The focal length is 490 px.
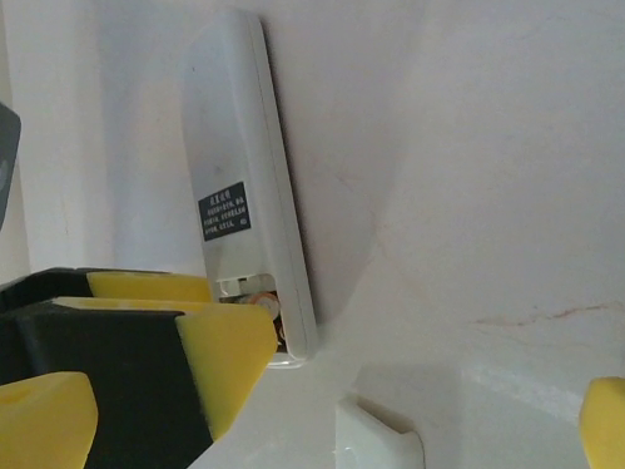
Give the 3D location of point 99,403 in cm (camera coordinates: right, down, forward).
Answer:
(-5.2, 4.1, 12.3)

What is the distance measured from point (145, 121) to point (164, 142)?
0.028 meters

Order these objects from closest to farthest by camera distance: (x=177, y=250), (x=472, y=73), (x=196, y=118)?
(x=472, y=73), (x=196, y=118), (x=177, y=250)

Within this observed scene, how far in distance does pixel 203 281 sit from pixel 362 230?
0.089 m

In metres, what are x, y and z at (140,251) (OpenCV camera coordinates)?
(-0.109, 0.011, 0.316)

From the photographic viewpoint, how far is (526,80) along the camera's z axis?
0.111m

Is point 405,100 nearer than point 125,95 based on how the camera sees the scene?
Yes

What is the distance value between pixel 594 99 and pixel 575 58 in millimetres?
10

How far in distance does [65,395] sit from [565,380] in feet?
0.344

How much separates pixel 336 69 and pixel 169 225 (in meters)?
0.154

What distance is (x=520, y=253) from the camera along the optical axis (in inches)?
4.62

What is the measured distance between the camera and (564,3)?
0.335ft

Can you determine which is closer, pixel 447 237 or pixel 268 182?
pixel 447 237

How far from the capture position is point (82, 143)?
0.395 meters

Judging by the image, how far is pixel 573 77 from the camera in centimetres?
10.3

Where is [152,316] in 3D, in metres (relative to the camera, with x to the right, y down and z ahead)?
(-0.041, 0.021, 0.128)

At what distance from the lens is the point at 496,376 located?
127 mm

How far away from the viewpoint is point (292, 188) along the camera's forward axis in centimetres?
18.5

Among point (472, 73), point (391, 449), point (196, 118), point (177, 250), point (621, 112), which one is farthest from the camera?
point (177, 250)

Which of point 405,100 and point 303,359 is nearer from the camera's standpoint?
point 405,100

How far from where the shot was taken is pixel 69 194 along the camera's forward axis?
1.445ft

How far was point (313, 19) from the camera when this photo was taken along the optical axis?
16.5 cm

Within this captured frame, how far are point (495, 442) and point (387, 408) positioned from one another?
0.039 m
